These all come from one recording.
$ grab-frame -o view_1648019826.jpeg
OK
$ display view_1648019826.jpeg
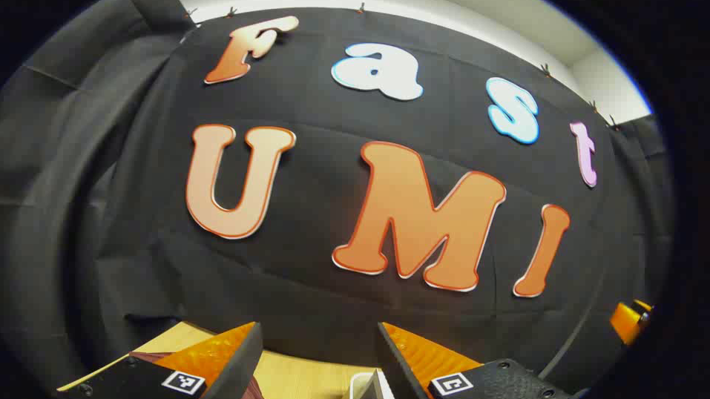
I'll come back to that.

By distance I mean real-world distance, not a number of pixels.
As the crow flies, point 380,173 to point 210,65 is 669 millimeters.
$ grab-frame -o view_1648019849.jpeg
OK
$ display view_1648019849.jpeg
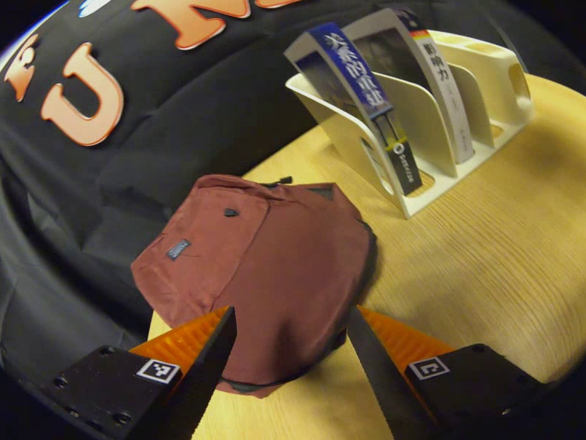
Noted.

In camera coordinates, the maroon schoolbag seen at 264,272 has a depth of 262 millimeters.
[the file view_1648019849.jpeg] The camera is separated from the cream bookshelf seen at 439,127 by 195 millimeters.
